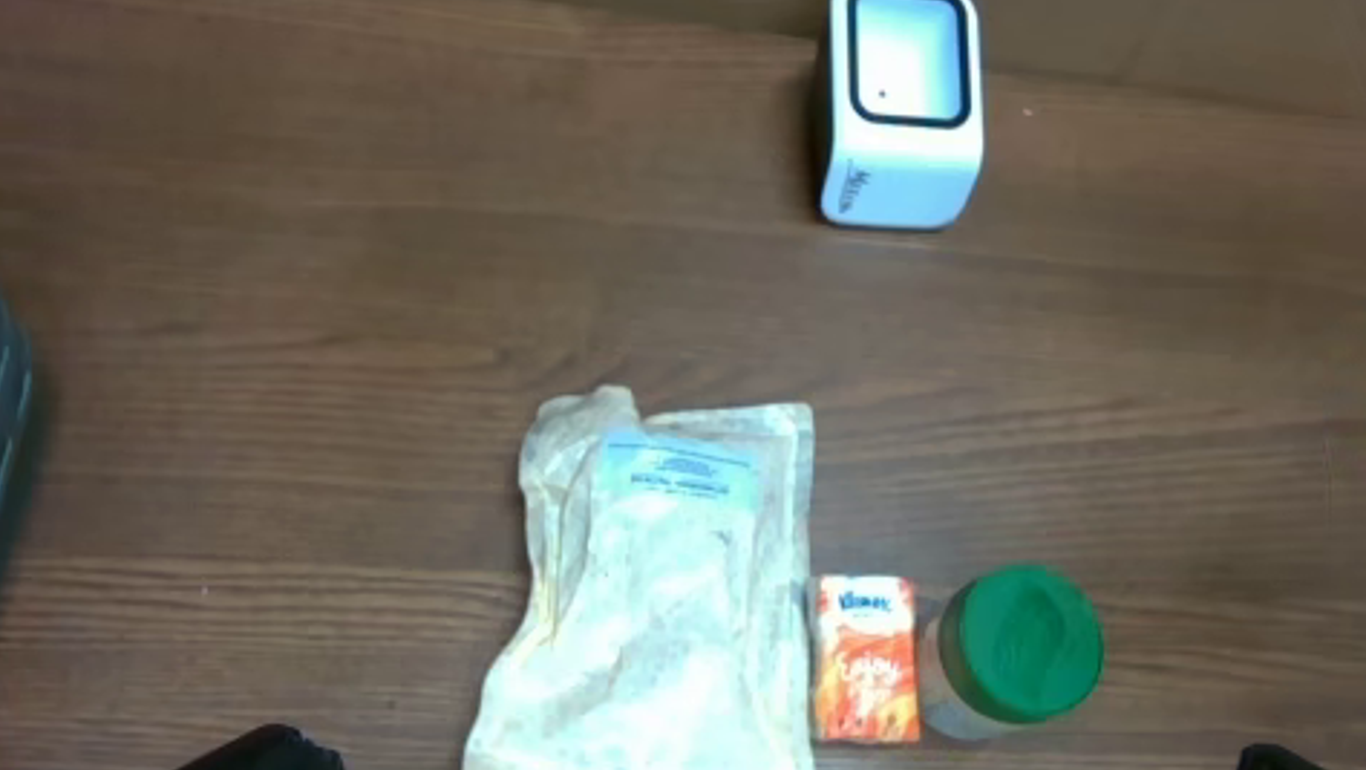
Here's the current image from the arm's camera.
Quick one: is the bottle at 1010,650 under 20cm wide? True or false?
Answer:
True
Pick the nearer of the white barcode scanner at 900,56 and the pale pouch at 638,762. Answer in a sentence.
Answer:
Between the white barcode scanner at 900,56 and the pale pouch at 638,762, the one more in the foreground is the pale pouch.
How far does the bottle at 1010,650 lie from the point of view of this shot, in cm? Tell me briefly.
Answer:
Measured from the camera, the bottle at 1010,650 is 39.2cm away.
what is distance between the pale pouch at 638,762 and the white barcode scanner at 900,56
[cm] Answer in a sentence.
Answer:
Between the pale pouch at 638,762 and the white barcode scanner at 900,56, the distance is 40.0cm.
